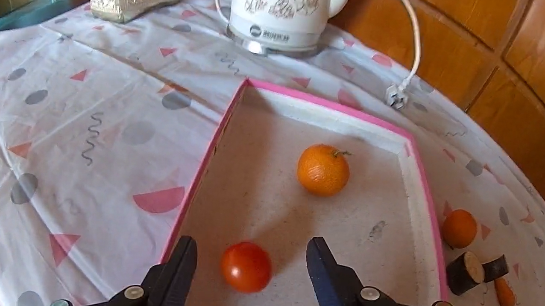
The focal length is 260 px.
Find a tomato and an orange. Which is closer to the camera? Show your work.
Tomato: at (247, 266), depth ~ 13.3 cm
Orange: at (322, 165), depth ~ 18.2 cm
Compare the depths: 13.3 < 18.2
Closer to the camera: tomato
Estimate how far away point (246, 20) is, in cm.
32.2
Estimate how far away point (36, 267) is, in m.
0.124
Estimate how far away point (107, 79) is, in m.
0.258
